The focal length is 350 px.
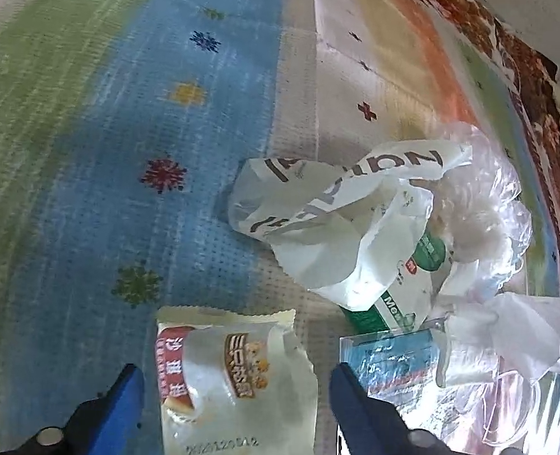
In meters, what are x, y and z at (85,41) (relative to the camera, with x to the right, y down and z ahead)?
(-0.120, -0.129, 0.177)

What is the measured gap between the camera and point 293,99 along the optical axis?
0.783 feet

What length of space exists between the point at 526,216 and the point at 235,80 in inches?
9.96

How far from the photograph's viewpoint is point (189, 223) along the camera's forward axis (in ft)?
0.56

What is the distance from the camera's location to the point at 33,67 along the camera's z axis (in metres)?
0.15

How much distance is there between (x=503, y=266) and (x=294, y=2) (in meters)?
0.31

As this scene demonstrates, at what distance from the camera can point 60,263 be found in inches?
5.18

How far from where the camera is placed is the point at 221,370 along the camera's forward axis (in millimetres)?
106

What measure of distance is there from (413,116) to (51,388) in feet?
1.17

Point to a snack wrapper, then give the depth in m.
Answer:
(237, 413), 0.104 m

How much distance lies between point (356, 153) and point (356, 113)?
1.69 inches

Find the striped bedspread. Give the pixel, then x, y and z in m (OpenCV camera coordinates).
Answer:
(7, 138), at (-0.139, -0.054, 0.135)

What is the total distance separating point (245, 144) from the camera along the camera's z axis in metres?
0.20

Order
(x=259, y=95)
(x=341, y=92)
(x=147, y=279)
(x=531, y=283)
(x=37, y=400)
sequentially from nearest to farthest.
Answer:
(x=37, y=400) < (x=147, y=279) < (x=259, y=95) < (x=341, y=92) < (x=531, y=283)

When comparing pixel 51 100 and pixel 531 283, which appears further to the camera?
pixel 531 283

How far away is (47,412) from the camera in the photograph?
4.11 inches

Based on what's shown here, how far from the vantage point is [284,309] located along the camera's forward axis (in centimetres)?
17.9

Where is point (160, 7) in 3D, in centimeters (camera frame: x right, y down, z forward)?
(-8.4, -17.6, 21.7)

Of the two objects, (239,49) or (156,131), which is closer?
(156,131)
